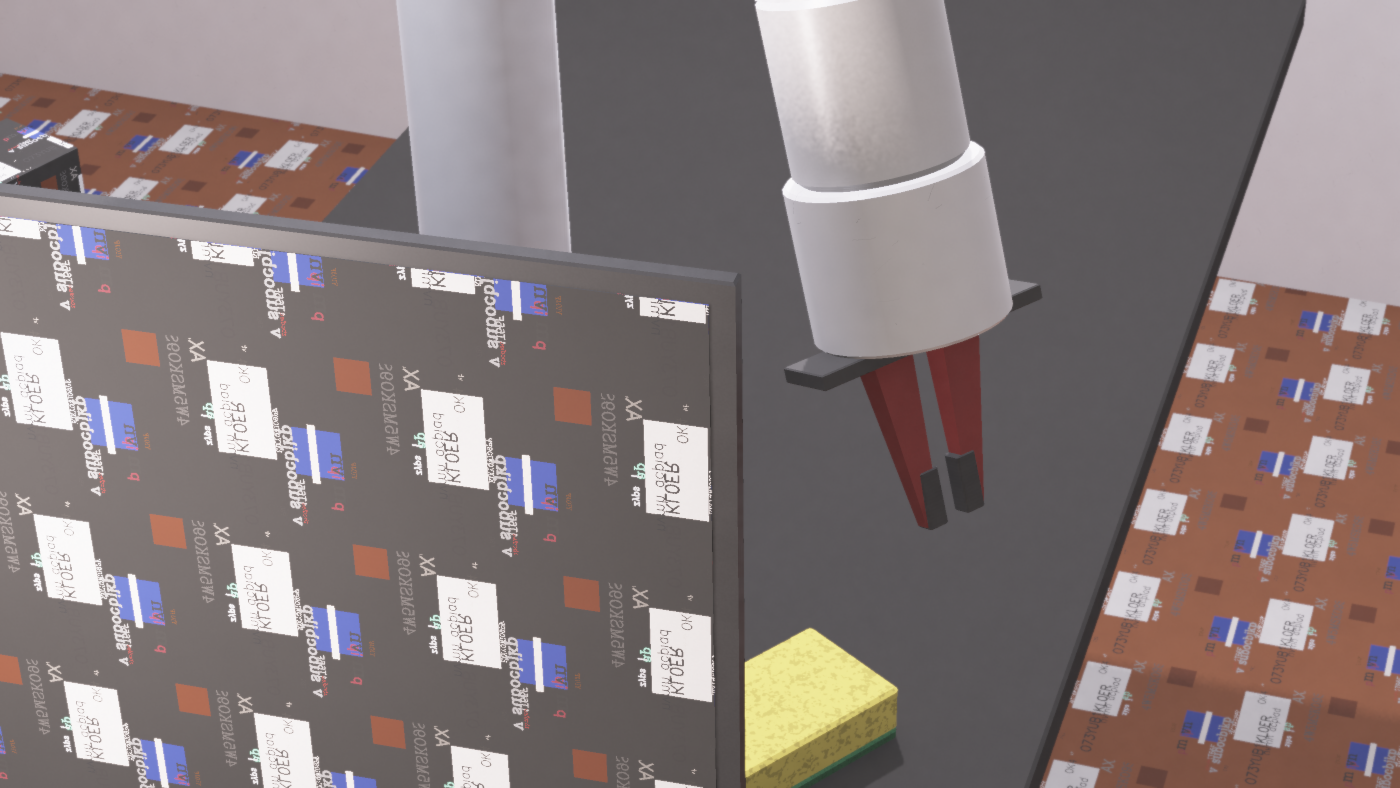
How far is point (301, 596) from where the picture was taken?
1.001 meters

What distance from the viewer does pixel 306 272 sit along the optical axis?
0.922 metres

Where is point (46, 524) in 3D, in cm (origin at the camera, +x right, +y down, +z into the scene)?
(-24.2, 4.8, 101.5)

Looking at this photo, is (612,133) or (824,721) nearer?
(824,721)

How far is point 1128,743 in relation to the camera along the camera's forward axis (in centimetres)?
287.6

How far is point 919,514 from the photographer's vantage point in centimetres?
101.4

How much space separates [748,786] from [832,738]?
0.056 m

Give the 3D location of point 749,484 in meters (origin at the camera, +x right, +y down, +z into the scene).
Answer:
(0.030, 0.054, 1.634)

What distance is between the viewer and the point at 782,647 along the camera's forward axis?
144.9 cm

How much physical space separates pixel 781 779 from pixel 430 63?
0.441 meters

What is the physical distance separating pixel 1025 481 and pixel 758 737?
31.9 centimetres

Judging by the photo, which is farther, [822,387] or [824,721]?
[824,721]

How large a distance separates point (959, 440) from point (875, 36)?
0.164 meters

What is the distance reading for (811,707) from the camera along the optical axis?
1407 mm

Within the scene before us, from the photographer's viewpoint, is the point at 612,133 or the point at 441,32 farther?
the point at 612,133

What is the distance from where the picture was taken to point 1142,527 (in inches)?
125.99

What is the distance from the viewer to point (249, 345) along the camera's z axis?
94.5cm

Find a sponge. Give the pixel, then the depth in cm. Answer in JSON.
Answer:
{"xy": [811, 712], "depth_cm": 140.3}
